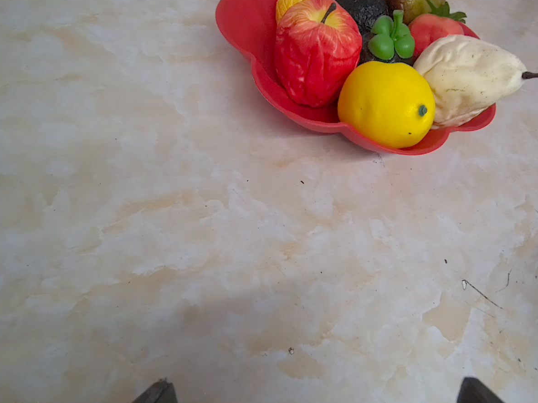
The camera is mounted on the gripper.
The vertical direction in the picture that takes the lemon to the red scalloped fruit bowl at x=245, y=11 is up.
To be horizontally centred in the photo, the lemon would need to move left.
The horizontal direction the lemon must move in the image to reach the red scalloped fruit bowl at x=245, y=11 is left.
